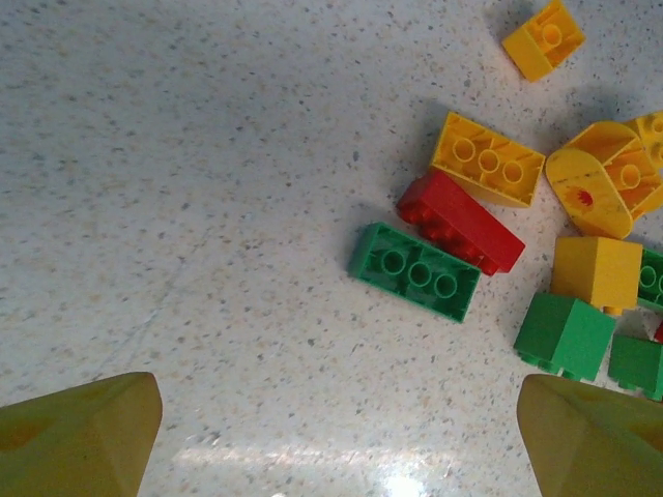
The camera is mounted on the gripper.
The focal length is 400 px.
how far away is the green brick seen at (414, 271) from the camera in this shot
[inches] 8.6 inches
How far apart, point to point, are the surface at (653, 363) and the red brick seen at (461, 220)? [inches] 6.1 inches
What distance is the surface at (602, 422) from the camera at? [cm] 6.6 centimeters
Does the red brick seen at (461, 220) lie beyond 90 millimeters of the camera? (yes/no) yes
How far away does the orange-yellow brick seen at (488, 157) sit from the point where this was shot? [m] 0.225 meters
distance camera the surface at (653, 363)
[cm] 23.8 centimeters
